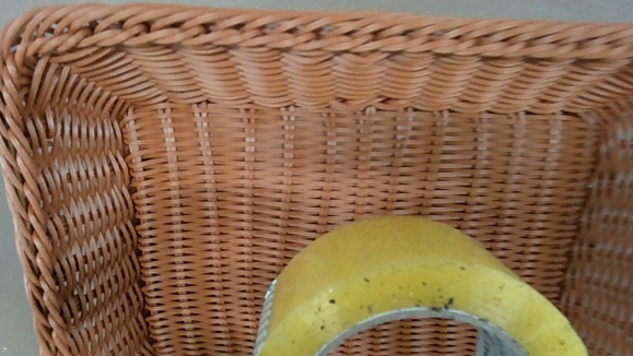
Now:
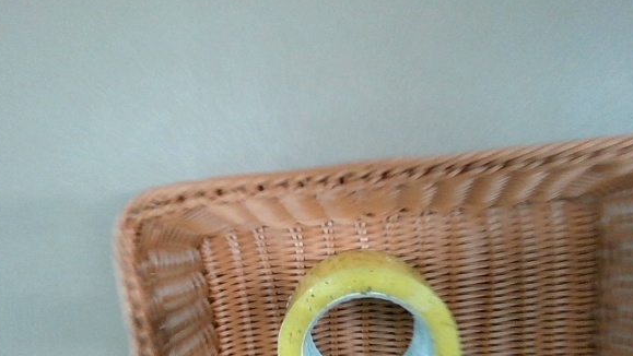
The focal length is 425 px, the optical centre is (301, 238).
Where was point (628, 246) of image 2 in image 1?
[623, 176]
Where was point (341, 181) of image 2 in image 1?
[318, 35]
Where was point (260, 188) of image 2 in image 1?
[206, 29]
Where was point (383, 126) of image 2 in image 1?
out of view
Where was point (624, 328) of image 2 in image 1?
[599, 266]
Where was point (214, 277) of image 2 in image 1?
[138, 161]
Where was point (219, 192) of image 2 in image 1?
[146, 27]
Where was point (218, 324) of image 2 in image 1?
[139, 222]
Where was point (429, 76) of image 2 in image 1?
out of view
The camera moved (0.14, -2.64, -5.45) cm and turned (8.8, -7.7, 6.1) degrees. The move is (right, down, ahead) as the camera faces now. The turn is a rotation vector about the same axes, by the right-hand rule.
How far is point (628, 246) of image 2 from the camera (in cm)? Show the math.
Match in image 1: (623, 176)
Lens distortion: small
Without the rotation = (623, 176) rotated by (-8.8, 7.7, -6.1) degrees = (710, 198)
Parallax in x = 710 - 628 = 82 px
Pixels from centre = 710 - 301 = 409 px
Depth = (focal length * move right - pixels from centre * move ahead) / parallax = (425 * 0.14 - 409 * (-5.45)) / 82 = (59.5 - (-2229.05)) / 82 = 2288.55 / 82 = 27.9 cm
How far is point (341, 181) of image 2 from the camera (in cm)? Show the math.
Match in image 1: (318, 35)
Lens distortion: small
Without the rotation = (318, 35) rotated by (-8.8, 7.7, -6.1) degrees = (356, 105)
Parallax in y = 105 - 181 = -76 px
Pixels from centre = 105 - 238 = -133 px
Depth = (focal length * move down - pixels from centre * move ahead) / parallax = (425 * (-2.64) - (-133) * (-5.45)) / (-76) = (-1122 - 724.85) / (-76) = -1846.85 / (-76) = 24.3 cm
